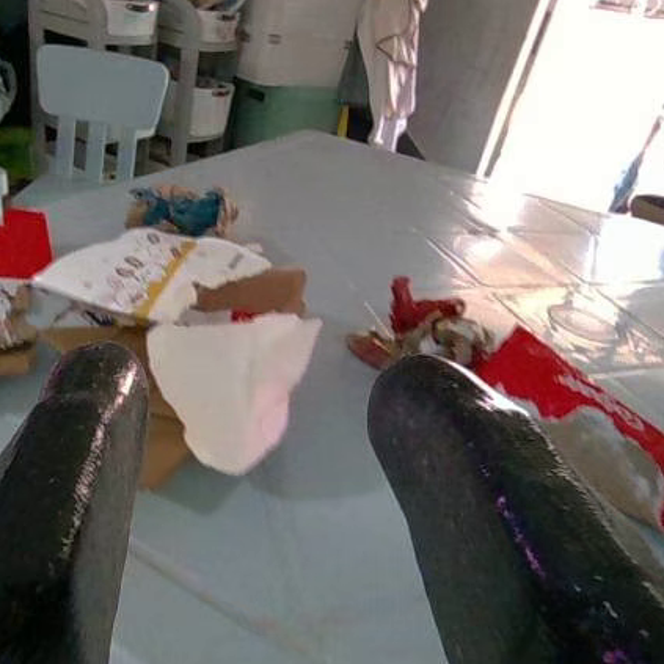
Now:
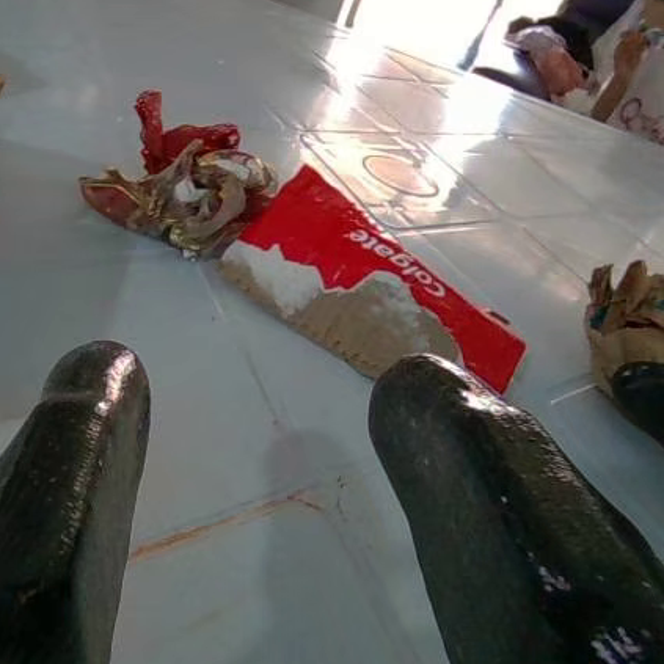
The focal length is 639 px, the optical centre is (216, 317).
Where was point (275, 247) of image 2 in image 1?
[499, 387]
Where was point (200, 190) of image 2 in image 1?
[438, 346]
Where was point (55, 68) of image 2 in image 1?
[295, 245]
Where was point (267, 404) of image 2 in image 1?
hidden
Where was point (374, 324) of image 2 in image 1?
[586, 448]
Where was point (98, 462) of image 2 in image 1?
on the gripper
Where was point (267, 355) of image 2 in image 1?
hidden
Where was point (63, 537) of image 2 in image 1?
on the gripper
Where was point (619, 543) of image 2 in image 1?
on the gripper
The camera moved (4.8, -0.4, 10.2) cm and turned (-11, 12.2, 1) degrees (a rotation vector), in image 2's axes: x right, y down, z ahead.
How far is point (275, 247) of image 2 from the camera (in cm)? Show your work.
Match in image 1: (499, 387)
Lens distortion: small
Corrected for the turn = (499, 387) rotated by (11, -12.2, -1) degrees = (348, 259)
Disparity in x = 348 - 275 = 73 px
Pixels from centre = 348 - 216 = 132 px
Depth = (focal length × move right - pixels from centre × move ahead) / disparity = (639 × 4.8 - 132 × 10.2) / 73 = (3067.2 - 1346.4) / 73 = 1720.8 / 73 = 23.6 cm
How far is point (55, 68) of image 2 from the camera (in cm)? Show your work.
Match in image 1: (295, 245)
Lens distortion: small
Corrected for the turn = (295, 245) rotated by (11, -12.2, -1) degrees = (156, 116)
Disparity in x = 156 - 55 = 101 px
Pixels from centre = 156 - 216 = -60 px
Depth = (focal length × move right - pixels from centre × move ahead) / disparity = (639 × 4.8 - (-60) × 10.2) / 101 = (3067.2 - (-612)) / 101 = 3679.2 / 101 = 36.4 cm
